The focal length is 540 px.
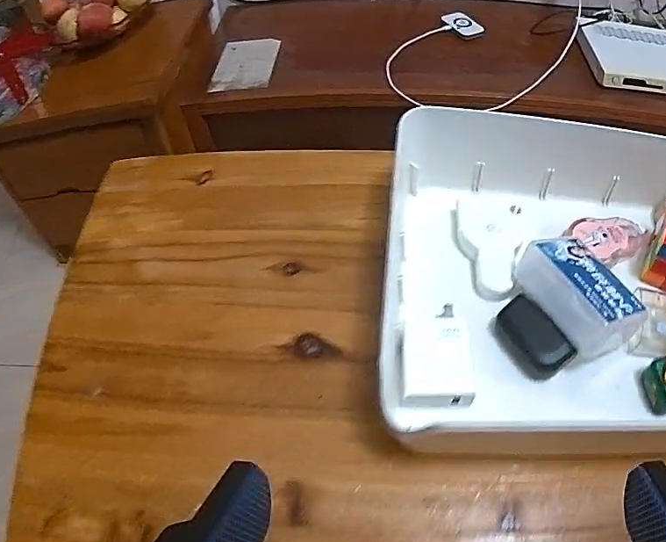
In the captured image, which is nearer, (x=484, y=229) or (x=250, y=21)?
(x=484, y=229)

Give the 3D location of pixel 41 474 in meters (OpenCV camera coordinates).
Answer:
(-0.226, 0.141, 0.341)

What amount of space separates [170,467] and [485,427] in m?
0.214

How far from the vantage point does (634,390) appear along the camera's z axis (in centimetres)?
32.9

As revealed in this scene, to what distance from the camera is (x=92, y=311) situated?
413mm

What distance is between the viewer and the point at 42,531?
318 millimetres

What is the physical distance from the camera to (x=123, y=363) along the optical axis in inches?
15.14

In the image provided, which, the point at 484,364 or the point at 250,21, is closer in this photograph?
the point at 484,364

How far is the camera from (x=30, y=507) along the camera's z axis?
1.076 feet

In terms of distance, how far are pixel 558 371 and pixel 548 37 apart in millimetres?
976

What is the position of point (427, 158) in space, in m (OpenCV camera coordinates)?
(0.073, -0.090, 0.416)

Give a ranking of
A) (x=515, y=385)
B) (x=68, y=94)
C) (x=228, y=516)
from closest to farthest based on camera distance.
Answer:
(x=228, y=516)
(x=515, y=385)
(x=68, y=94)

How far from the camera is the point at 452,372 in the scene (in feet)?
1.071

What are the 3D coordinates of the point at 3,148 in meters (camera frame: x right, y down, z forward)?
(-0.681, -0.258, 0.933)

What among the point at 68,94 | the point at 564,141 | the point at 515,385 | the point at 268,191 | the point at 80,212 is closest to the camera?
the point at 515,385

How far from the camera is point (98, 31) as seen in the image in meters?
0.914

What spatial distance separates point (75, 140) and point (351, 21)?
2.070 ft

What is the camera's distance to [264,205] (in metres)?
0.453

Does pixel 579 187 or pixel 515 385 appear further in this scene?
pixel 579 187

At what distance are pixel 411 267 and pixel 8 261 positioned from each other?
1.342m

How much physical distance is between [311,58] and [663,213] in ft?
2.754

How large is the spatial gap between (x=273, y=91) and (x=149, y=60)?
25.0 cm

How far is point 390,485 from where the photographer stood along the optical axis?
0.318 metres
